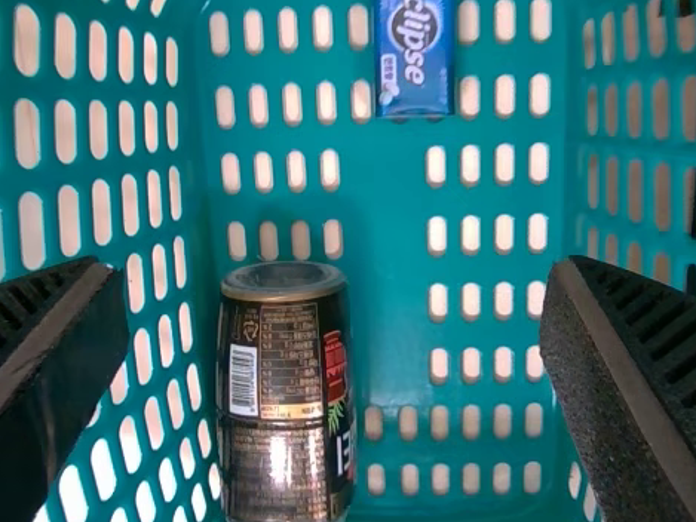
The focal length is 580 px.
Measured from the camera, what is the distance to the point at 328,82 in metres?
0.292

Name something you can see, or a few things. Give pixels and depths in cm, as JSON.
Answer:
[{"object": "blue gum pack", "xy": [414, 33], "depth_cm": 26.1}, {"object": "coffee bottle", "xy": [285, 401], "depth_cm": 26.8}]

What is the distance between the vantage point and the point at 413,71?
26.6 cm

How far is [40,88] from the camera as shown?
0.195 meters

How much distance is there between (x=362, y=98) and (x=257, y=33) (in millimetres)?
63

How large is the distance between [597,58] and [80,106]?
0.217 m

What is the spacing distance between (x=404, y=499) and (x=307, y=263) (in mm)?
158

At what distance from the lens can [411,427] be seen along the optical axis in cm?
33.9

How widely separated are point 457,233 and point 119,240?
0.544 feet

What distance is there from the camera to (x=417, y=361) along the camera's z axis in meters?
0.328

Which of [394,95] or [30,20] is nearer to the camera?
[30,20]

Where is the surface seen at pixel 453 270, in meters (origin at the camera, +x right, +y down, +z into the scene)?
(0.057, 0.005, 0.312)

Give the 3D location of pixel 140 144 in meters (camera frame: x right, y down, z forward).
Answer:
(-0.090, -0.051, 0.251)

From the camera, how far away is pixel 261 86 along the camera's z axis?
0.968 ft

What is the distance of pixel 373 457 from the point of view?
1.136ft

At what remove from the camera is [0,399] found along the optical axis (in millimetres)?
80

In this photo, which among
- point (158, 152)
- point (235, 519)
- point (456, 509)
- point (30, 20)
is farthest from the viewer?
point (456, 509)

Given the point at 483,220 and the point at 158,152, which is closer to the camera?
the point at 158,152
